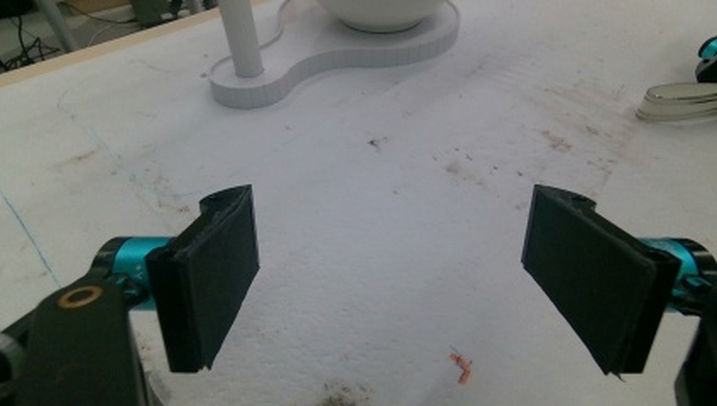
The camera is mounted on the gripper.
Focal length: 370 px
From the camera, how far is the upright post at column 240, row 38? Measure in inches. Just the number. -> 10
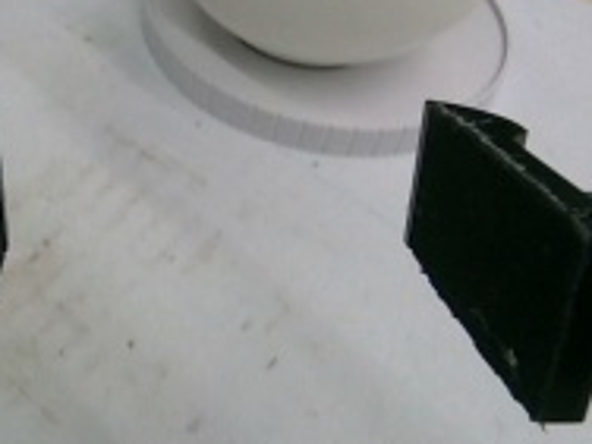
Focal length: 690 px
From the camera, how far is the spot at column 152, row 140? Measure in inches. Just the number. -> 10
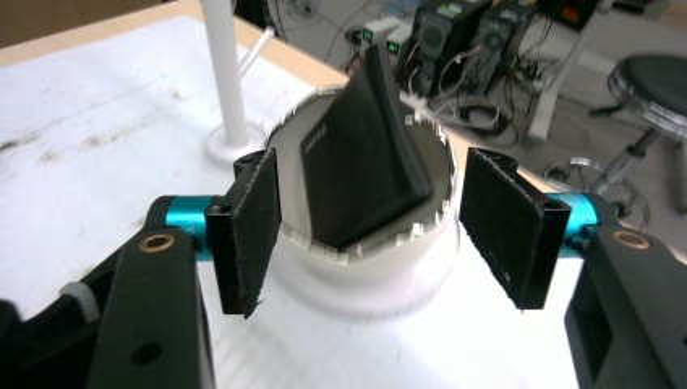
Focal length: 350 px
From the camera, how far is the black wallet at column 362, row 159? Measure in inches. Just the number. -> 8
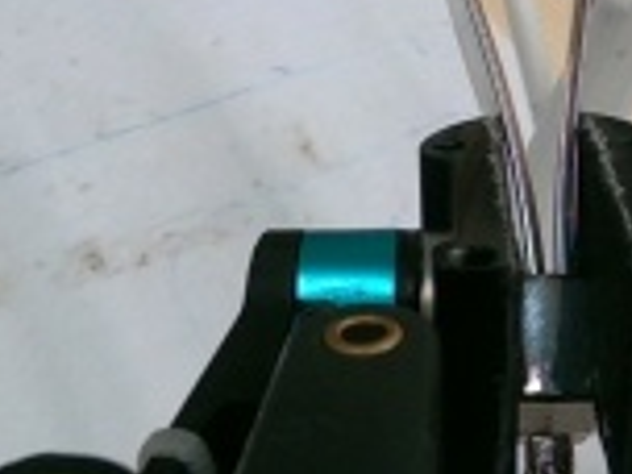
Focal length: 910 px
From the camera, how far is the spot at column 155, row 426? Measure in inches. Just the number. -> 12
